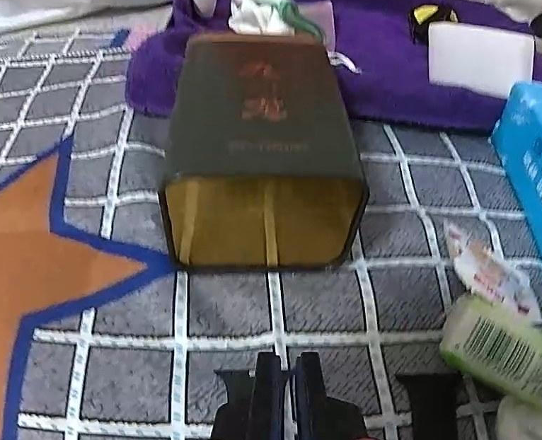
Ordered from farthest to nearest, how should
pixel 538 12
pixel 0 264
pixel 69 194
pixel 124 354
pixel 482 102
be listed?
pixel 538 12
pixel 482 102
pixel 69 194
pixel 0 264
pixel 124 354

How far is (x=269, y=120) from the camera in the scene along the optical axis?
0.572ft

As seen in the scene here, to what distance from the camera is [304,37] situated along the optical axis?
230 mm

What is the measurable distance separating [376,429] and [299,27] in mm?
269

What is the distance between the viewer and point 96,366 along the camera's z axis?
6.37 inches

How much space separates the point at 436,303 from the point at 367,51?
0.231 m

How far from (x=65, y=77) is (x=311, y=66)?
20.0cm

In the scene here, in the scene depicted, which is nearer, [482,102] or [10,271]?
[10,271]

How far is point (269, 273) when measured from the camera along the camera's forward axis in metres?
0.200

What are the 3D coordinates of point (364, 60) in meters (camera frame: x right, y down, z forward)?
(0.074, -0.129, 0.329)

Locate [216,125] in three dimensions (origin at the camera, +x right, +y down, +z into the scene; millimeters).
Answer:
(-22, -38, 171)

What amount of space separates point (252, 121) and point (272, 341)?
91mm

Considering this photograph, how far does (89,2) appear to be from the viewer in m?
0.339

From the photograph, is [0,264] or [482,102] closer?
[0,264]

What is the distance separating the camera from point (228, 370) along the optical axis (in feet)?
0.550

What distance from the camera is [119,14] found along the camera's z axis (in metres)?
0.367

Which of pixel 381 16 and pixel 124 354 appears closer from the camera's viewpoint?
pixel 124 354

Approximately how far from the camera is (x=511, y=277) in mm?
196

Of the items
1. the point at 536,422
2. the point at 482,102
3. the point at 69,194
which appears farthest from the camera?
the point at 482,102

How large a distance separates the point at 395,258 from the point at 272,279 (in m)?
0.064

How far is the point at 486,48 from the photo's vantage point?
27.2cm

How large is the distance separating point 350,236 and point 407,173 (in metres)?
0.090

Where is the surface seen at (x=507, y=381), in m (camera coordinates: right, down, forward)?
(0.085, 0.057, 0.132)
